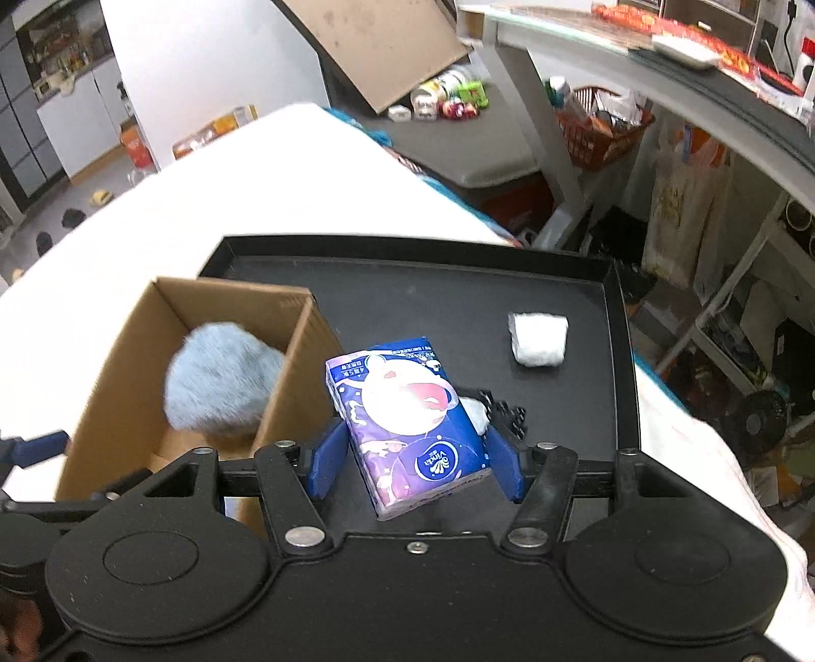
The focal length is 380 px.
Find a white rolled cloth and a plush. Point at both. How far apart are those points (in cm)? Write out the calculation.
White rolled cloth: pixel (538, 339), depth: about 27.3 cm
Plush: pixel (224, 377), depth: about 21.8 cm
Offset in the image plane: about 21.3 cm
Depth offset = 27.3 - 21.8 = 5.5 cm
Straight-line distance = sqrt(offset in the image plane^2 + depth offset^2) = sqrt(21.3^2 + 5.5^2) = 22.0 cm
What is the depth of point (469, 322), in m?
0.318
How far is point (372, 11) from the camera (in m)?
0.554
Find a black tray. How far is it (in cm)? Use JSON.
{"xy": [408, 247], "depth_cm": 34.4}
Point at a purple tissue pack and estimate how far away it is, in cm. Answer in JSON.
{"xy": [408, 413], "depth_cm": 13.1}
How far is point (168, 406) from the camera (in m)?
0.213
